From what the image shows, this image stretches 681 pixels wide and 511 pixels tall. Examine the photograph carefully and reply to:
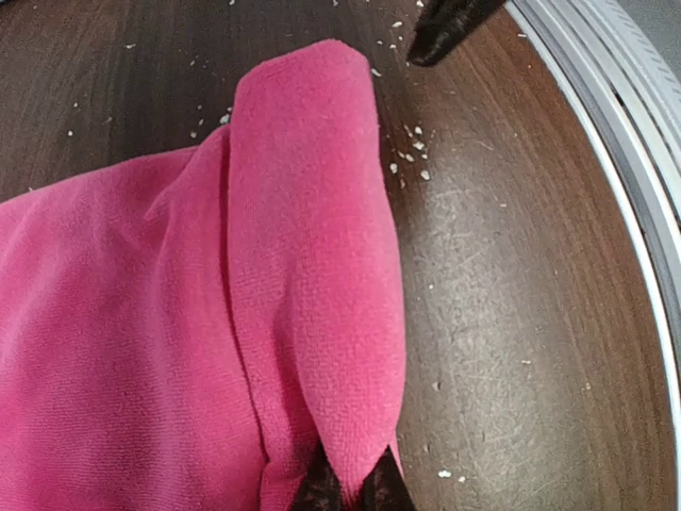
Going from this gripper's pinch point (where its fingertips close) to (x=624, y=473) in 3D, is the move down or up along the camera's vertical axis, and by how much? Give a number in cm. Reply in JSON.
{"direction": "down", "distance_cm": 3.9}

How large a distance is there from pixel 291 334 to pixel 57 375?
92 mm

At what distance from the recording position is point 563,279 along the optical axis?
13.3cm

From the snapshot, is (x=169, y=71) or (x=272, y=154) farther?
(x=169, y=71)

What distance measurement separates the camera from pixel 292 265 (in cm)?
8.6

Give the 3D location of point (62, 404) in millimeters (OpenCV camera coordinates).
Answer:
(-101, 48, 91)

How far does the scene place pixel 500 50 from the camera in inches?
6.80

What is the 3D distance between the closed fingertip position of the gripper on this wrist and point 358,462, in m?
0.02

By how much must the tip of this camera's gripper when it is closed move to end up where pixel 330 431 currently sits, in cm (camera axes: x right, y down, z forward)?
(-0.6, -1.6, -1.8)

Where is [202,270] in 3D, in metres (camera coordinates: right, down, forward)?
(-0.044, 0.001, 0.100)

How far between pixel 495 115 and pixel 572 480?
0.17 meters

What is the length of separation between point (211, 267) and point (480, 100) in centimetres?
14.6

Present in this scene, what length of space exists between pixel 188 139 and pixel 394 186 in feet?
0.30

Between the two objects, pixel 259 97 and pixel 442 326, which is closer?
pixel 259 97

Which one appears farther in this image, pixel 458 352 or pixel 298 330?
pixel 458 352

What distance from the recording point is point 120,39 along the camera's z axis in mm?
161

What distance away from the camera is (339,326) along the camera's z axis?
0.08 meters

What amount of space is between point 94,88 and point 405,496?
9.08 inches

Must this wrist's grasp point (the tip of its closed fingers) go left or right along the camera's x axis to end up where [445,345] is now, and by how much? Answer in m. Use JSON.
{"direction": "right", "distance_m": 0.033}

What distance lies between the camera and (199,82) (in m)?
0.15

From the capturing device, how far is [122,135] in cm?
14.0

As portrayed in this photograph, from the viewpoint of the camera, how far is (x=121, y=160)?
0.14 metres

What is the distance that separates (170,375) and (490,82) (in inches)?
7.62

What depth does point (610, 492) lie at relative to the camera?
106mm

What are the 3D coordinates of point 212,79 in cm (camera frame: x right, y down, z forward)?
(-6.8, -9.3, 15.2)

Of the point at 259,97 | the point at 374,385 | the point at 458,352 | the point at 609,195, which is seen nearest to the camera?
the point at 374,385

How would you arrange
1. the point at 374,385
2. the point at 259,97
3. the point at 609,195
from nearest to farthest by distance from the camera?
1. the point at 374,385
2. the point at 259,97
3. the point at 609,195
